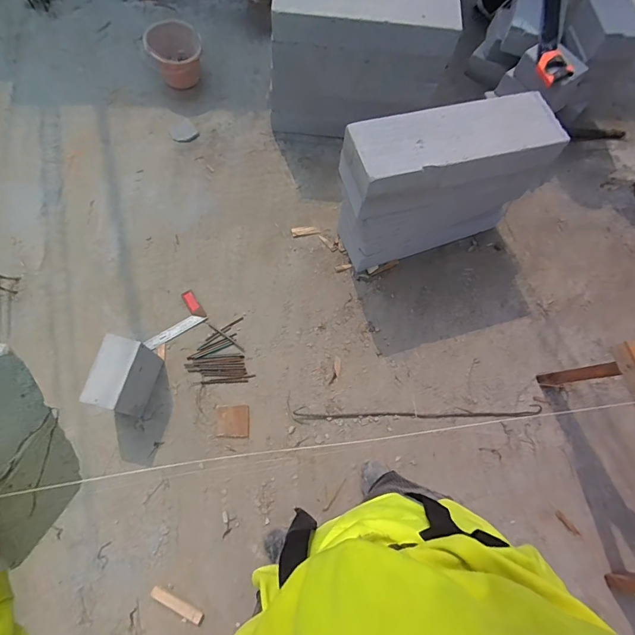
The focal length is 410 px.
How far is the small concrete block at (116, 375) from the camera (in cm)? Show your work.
Edges: (137, 341), (110, 410)
True span: about 22.6 cm
Span in the image = sqrt((137 - 110)^2 + (410 - 341)^2) = 74 px
Depth = focal length * true span / span in the image = 410 * 22.6 / 74 = 125.2 cm
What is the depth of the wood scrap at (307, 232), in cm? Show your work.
Edges: (291, 233), (319, 229)
True span: about 11.0 cm
Span in the image = sqrt((319 - 291)^2 + (233 - 229)^2) = 28 px
Depth = focal length * true span / span in the image = 410 * 11.0 / 28 = 161.1 cm
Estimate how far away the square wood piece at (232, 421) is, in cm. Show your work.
Edges: (216, 421), (249, 421)
True span: about 10.9 cm
Span in the image = 249 - 216 = 33 px
Depth = focal length * true span / span in the image = 410 * 10.9 / 33 = 135.4 cm
